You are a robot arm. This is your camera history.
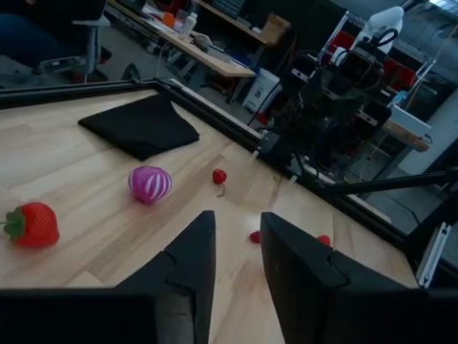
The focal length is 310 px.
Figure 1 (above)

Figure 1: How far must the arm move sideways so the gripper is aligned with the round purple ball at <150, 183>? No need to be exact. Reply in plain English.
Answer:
8 cm left.
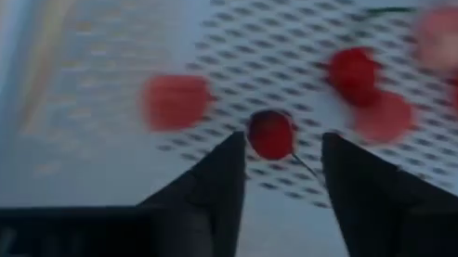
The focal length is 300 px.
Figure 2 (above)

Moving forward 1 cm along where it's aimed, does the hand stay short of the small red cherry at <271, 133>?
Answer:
yes
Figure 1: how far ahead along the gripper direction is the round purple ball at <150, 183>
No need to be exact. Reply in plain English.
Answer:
26 cm.
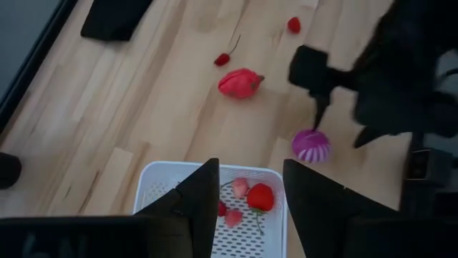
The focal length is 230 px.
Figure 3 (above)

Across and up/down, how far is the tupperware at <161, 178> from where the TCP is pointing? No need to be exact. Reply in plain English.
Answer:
12 cm left and 14 cm down, then it's aligned.
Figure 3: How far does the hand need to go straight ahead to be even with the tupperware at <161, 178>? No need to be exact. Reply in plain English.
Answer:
I'd say 21 cm.
